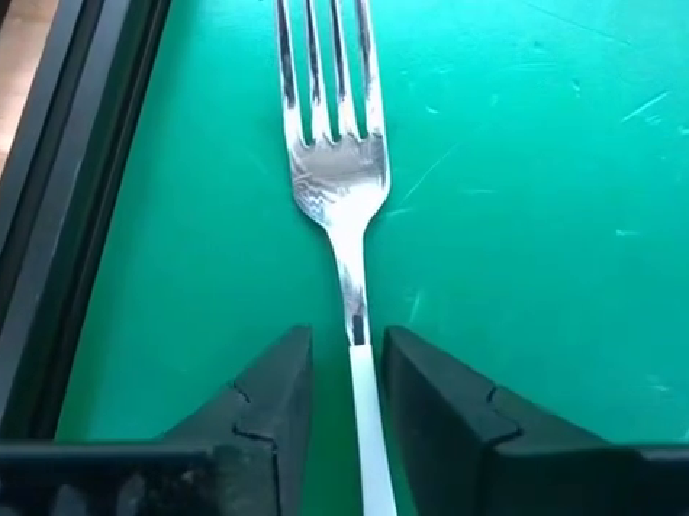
### I want the depth gap: how far behind the surface at (250, 422) is the fork at (334, 157)?
Options: 119 mm | 64 mm
64 mm

### How far is the surface at (132, 126) from where the picture was taken?
Options: 181 mm | 257 mm | 365 mm | 127 mm
127 mm

### What's the distance from my viewpoint to the surface at (154, 92)?
Options: 247 mm | 132 mm
132 mm

### Report the depth value at the surface at (154, 302).
Options: 117 mm | 246 mm
117 mm

### Which one is farther, camera-wise: the surface at (537, 41) or the surface at (279, 410)?
Options: the surface at (279, 410) | the surface at (537, 41)
the surface at (537, 41)

### How far back from the lens is the surface at (647, 254)?
Options: 60 mm | 233 mm | 118 mm | 457 mm
118 mm

### Straight-line distance, the fork at (334, 157) to the surface at (154, 92)?
Options: 123 mm | 57 mm | 27 mm | 12 mm
57 mm

